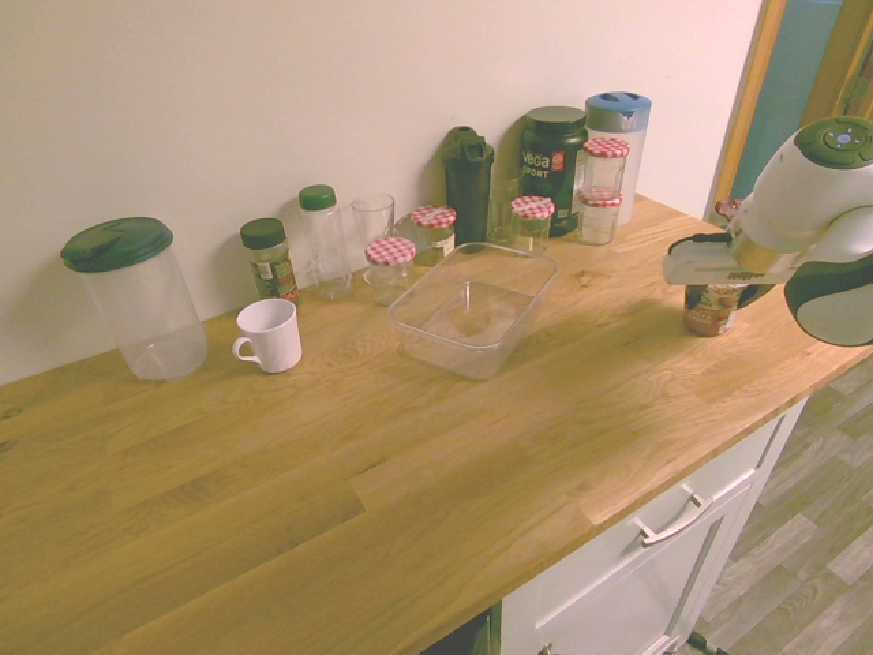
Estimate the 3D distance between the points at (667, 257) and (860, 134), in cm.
24.4
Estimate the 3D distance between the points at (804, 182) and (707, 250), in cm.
16.1
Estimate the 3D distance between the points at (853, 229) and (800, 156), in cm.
8.6
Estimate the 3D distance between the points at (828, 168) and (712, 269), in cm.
21.2
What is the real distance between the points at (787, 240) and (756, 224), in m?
0.035
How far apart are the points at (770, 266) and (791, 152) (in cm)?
15.4
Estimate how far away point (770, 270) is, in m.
0.626
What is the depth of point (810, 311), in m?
0.506
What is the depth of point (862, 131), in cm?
48.8
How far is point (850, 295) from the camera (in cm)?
46.9
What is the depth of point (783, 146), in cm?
52.3
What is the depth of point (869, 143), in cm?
48.1
